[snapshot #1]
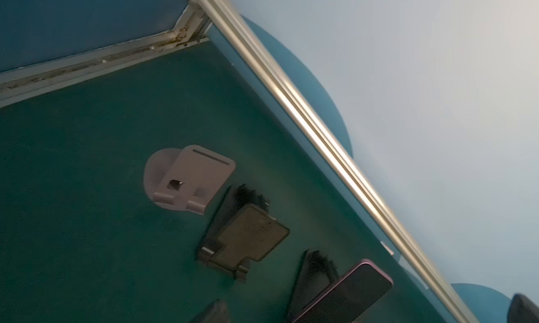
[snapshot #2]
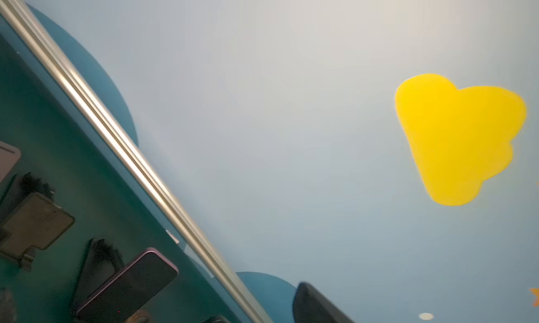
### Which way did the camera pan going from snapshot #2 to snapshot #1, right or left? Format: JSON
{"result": "left"}

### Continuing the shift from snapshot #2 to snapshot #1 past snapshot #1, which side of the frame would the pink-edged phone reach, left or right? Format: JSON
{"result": "right"}

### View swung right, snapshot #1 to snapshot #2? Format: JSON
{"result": "yes"}

